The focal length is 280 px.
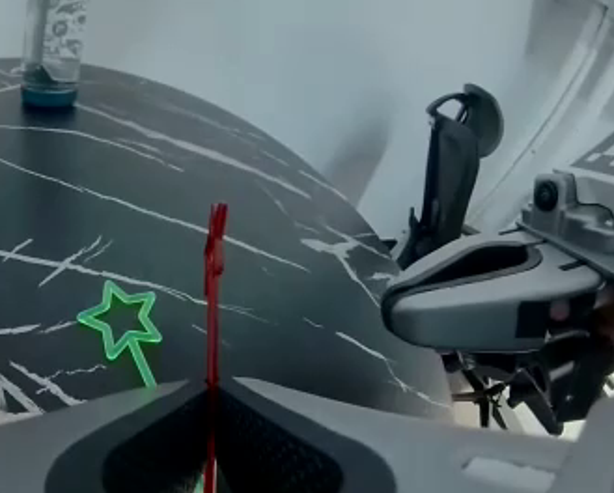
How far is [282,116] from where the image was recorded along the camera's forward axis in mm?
845

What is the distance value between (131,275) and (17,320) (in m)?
0.071

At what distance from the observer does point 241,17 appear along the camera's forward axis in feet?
1.809

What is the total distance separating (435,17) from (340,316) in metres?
1.181

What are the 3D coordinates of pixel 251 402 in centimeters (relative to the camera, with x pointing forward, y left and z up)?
(8.7, 1.6, -5.2)

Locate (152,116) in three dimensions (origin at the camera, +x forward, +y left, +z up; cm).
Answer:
(31.1, 19.6, 17.6)

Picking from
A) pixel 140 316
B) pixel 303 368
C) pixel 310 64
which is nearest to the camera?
pixel 140 316

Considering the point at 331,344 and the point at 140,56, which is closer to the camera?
the point at 331,344

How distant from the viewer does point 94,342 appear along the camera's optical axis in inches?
4.30

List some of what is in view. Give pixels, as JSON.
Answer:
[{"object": "red star stick", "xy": [211, 288]}]

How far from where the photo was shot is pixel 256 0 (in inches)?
21.27

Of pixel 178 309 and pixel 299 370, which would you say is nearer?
pixel 178 309

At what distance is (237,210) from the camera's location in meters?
0.261

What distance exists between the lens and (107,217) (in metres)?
0.165

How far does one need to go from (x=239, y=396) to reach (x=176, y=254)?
4.82 inches

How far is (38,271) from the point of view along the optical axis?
0.110m

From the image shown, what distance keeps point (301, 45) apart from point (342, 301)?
75.3 cm

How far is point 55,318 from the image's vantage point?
0.103 meters
